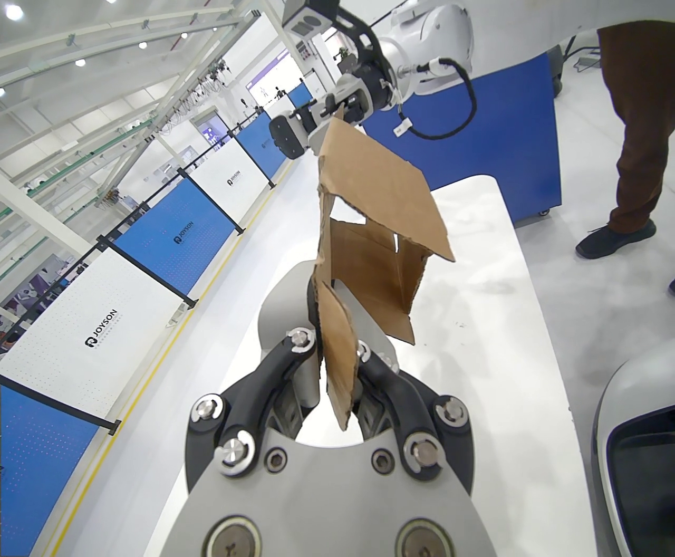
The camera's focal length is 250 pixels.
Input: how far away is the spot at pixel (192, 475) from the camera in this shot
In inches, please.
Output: 2.4 inches or so.
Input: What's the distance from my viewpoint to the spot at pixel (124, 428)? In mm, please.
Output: Close to 1993 millimeters.
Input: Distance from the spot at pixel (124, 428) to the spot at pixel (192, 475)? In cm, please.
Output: About 280.6 centimeters, straight-line.
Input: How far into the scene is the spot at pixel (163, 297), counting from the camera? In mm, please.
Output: Its depth is about 2648 millimeters.
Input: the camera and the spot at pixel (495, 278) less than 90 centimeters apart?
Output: Yes.
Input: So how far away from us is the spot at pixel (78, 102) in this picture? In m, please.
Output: Around 3.948 meters.
